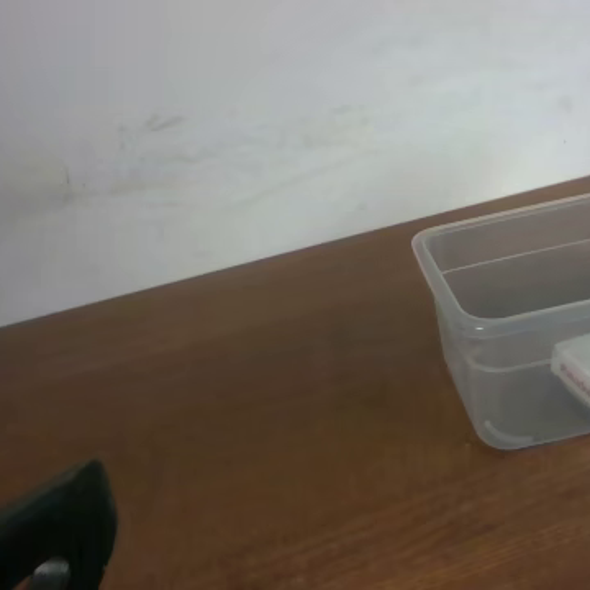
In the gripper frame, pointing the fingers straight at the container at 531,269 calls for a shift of 12 cm right and 9 cm down.
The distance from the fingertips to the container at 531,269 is 33 cm.
